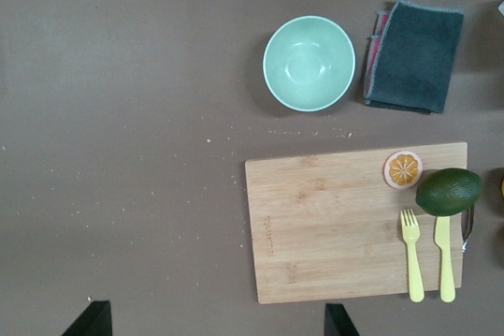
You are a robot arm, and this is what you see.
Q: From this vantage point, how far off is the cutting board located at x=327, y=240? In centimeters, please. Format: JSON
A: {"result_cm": 56.0}
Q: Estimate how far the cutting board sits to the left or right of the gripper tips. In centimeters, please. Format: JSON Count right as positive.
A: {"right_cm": 14.2}
